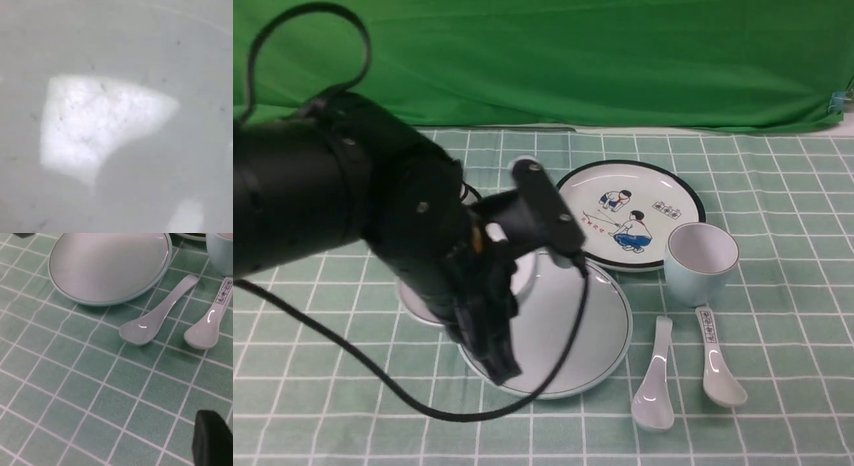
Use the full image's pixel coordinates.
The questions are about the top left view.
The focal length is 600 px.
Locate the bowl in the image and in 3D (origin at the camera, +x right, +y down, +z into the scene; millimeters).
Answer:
(118, 155), at (1, 8, 127)

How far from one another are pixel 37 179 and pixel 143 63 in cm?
3.8

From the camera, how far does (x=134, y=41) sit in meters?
0.111

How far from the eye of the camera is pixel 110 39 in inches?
4.43

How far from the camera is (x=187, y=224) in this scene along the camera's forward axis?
0.127m

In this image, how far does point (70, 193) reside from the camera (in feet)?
0.437

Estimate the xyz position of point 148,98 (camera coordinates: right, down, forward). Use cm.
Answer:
(0.6, -0.4, 11.9)

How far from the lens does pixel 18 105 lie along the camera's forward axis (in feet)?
0.421

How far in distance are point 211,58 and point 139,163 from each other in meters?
0.031

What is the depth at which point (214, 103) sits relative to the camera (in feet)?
0.369

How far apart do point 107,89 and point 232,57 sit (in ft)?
0.094

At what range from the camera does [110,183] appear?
130 mm

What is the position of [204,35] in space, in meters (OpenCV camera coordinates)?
(0.015, -0.014, 0.102)

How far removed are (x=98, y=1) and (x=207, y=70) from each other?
0.023 m

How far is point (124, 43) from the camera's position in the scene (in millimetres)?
112
